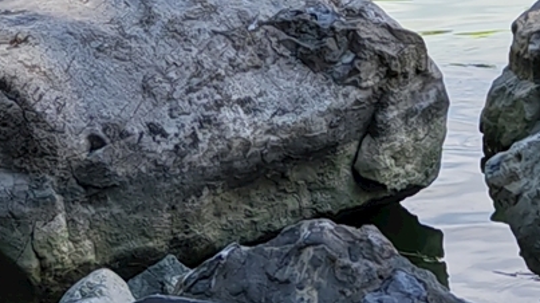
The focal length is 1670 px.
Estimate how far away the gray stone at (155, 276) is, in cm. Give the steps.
Opposite edges: (133, 297), (184, 264)
Physical span ≈ 32.4 cm
Apparent span = sqrt((184 - 133)^2 + (297 - 264)^2) = 61 px
Depth = focal length * physical span / apparent span = 1670 * 32.4 / 61 = 887.0 cm
